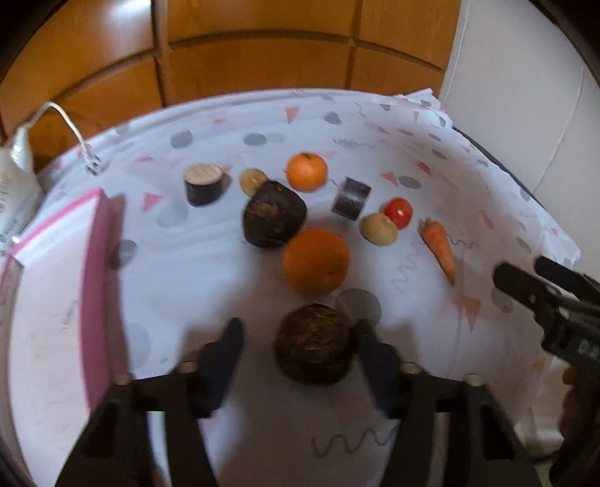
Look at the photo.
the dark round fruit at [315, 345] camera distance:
10.3 cm
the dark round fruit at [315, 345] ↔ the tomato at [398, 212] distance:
13.2 cm
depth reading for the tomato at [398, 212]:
17.6 cm
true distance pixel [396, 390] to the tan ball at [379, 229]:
12.3 cm
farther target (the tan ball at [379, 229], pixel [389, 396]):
The tan ball at [379, 229]
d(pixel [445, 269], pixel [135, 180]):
32.6 cm
